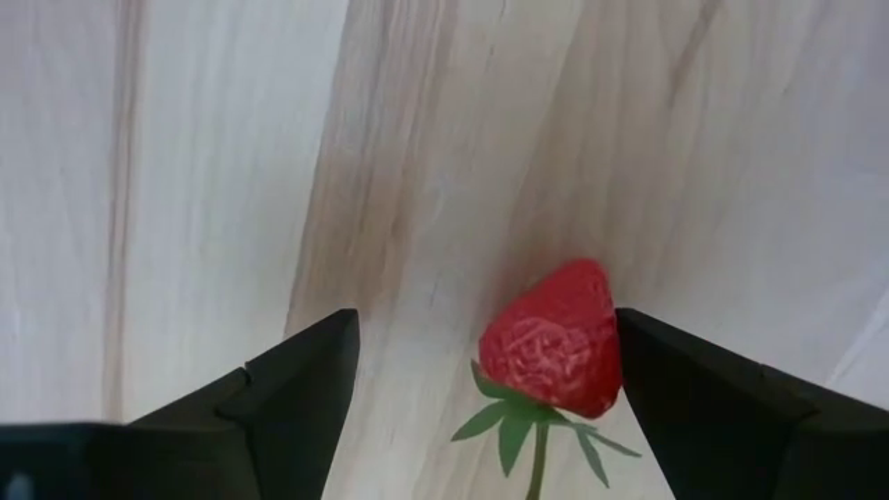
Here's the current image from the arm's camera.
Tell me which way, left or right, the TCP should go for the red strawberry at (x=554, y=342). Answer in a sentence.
From the hand's current position, the red strawberry at (x=554, y=342) is to the right.

